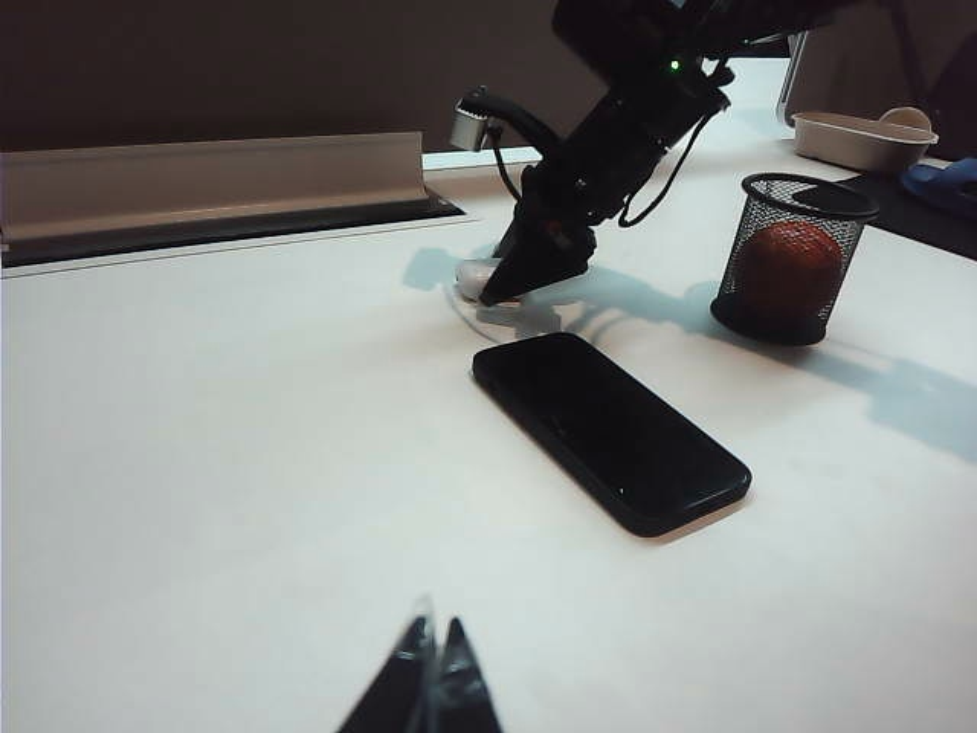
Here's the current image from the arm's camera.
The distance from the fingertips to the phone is 26 cm.
